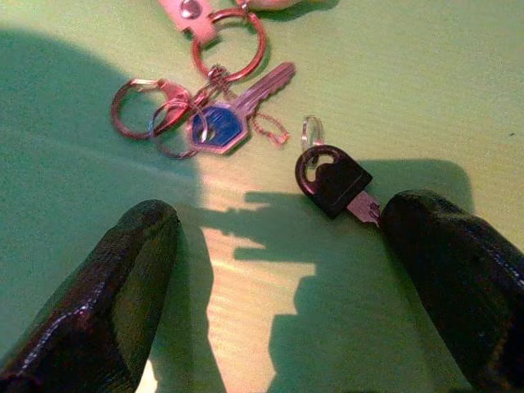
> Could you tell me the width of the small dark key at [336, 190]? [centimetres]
2cm.
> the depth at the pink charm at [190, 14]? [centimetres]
12cm.
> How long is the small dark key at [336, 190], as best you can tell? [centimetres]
3cm.
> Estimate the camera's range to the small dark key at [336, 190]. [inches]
4in.
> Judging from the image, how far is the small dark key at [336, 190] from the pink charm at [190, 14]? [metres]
0.08m.
